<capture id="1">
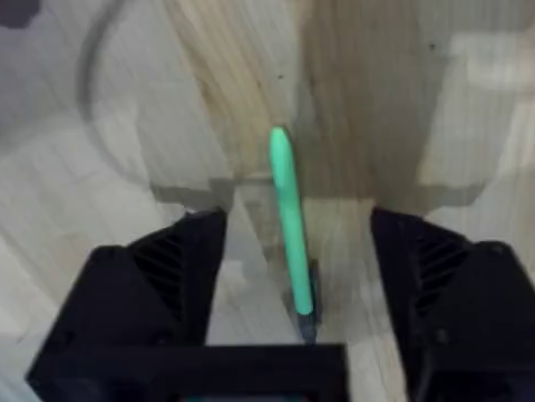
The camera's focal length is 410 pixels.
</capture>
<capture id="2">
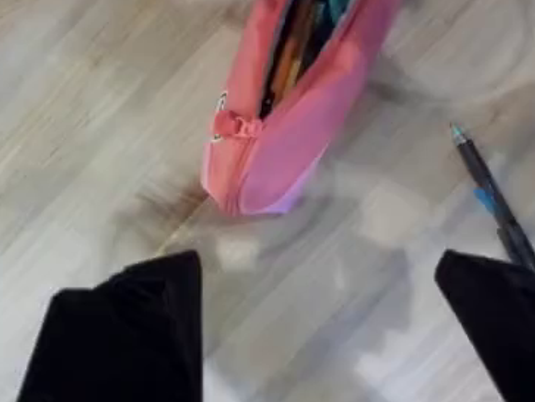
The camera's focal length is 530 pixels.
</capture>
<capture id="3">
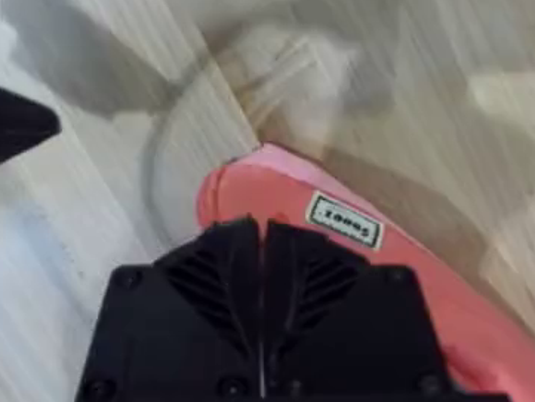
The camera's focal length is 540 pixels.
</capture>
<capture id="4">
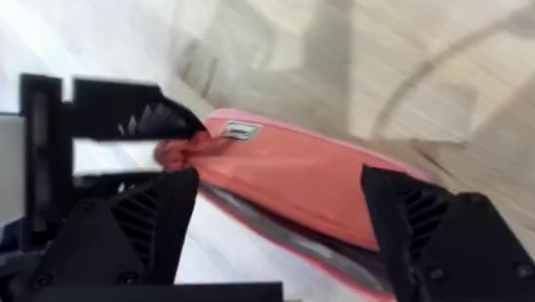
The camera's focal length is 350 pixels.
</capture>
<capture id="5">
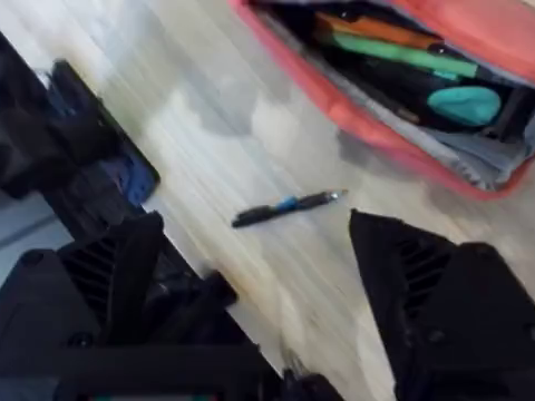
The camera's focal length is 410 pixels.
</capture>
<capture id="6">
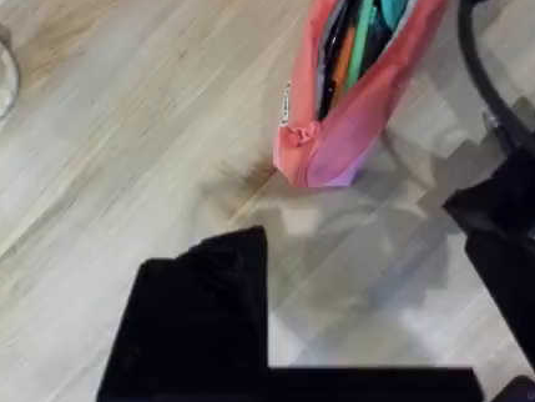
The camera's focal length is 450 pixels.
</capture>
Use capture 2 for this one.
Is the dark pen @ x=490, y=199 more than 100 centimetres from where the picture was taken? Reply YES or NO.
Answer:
NO
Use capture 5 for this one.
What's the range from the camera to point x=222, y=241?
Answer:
49.0 centimetres
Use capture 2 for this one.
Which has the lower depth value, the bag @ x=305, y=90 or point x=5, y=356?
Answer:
The bag @ x=305, y=90
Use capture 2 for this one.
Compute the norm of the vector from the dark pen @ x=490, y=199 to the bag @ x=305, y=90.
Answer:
18.7 centimetres
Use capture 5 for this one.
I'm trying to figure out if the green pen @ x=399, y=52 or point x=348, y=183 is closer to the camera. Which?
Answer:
The green pen @ x=399, y=52
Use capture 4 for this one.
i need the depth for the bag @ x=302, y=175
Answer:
23.3 centimetres
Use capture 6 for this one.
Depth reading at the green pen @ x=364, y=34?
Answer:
39.3 centimetres
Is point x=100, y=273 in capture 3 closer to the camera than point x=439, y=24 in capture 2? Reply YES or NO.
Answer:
YES
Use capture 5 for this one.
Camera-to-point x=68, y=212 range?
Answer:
280.6 centimetres
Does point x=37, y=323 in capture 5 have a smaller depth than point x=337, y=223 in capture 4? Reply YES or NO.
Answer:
YES
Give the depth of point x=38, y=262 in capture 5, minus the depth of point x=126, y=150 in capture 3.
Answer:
-16.9 centimetres
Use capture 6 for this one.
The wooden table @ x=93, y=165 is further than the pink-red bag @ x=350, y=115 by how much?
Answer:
10.1 centimetres
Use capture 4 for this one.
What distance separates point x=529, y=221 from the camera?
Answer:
22.6 centimetres
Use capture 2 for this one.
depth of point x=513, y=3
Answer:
46.5 centimetres
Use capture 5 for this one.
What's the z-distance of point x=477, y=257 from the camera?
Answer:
13.6 centimetres
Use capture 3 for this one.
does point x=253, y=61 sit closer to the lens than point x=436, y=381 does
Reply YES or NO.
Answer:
NO
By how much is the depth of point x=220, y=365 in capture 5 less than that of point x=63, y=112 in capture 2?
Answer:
33.9 centimetres
